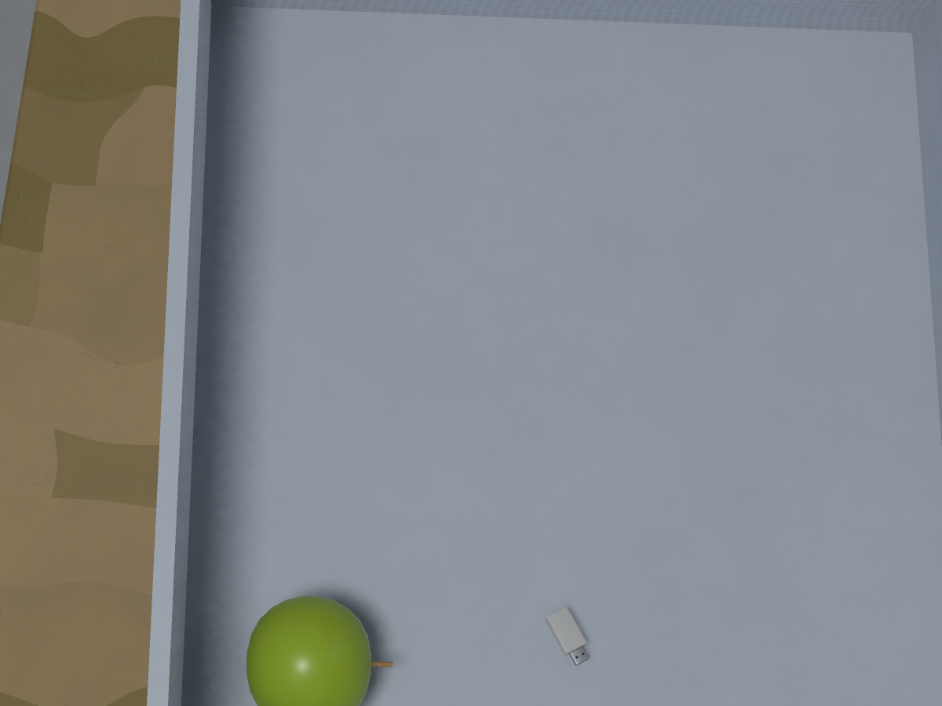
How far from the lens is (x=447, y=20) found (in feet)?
3.936

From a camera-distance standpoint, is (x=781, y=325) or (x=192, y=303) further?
(x=781, y=325)

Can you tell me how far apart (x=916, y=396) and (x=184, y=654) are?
39.6cm

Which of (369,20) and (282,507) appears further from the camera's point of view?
(369,20)

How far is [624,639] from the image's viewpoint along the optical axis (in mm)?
1096

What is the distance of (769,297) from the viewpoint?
1.162m

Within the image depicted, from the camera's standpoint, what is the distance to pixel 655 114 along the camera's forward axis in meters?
1.192

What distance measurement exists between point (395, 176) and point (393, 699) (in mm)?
275

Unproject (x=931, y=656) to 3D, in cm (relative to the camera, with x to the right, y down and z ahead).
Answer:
(22.9, 15.1, 110.6)

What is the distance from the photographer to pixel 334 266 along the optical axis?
1148mm

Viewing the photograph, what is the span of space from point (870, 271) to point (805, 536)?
151 millimetres

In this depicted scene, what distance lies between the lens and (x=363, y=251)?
1.152m

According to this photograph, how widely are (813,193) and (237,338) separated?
0.315 metres

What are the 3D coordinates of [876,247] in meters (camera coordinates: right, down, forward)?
(0.214, -0.056, 1.177)

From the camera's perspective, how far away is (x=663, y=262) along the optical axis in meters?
1.164

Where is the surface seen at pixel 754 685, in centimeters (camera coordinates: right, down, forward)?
(14.0, 16.3, 109.4)

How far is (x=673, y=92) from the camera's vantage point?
1196 millimetres

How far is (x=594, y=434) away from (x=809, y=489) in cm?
11.3

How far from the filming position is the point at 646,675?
109.1 cm
